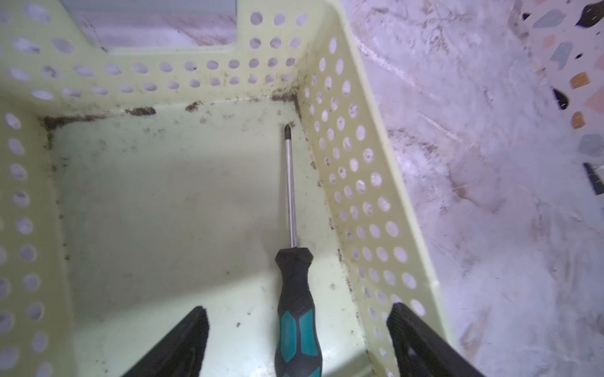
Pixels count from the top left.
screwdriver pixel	(296, 294)
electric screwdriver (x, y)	not in frame
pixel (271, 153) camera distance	18 centimeters
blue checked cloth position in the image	not visible
